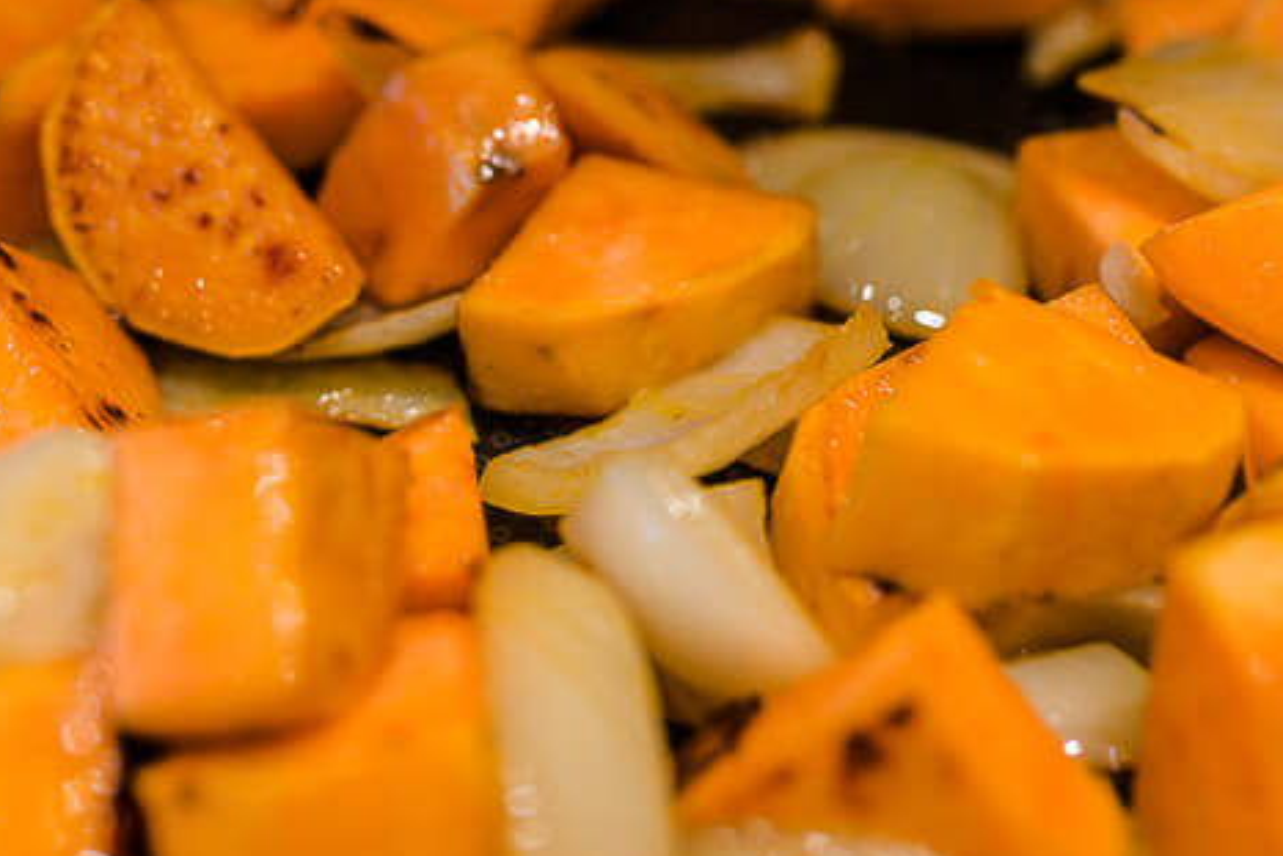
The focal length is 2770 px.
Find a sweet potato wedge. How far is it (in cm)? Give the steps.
Location: (183, 199)
Endpoints: (78, 42), (290, 342)
Apparent span = √((290 - 78)² + (342 - 42)²) = 367 px
Real span ≈ 3.7 cm
Depth = focal length × real span / apparent span = 2770 × 3.7 / 367 = 27.9 cm
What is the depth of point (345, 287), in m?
0.27
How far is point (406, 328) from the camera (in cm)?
27.7
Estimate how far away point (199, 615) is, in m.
0.21
